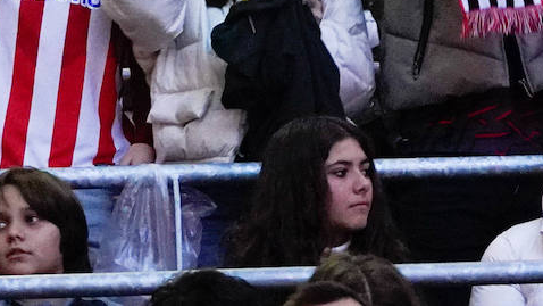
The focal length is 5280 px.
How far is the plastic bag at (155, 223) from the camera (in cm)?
1218.7
